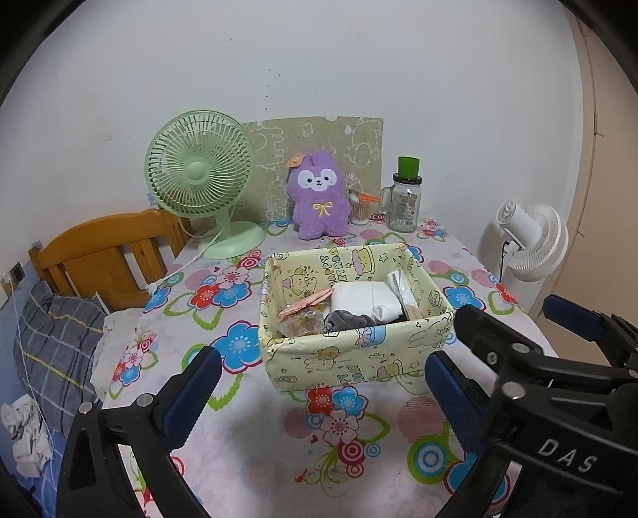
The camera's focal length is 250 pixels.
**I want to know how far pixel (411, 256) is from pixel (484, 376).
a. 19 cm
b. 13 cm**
a

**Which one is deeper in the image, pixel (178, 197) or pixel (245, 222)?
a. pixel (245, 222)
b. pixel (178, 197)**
a

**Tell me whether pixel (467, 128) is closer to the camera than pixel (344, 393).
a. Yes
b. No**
b

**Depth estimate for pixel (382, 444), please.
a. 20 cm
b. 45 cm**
a

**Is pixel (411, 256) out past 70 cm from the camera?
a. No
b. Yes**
a

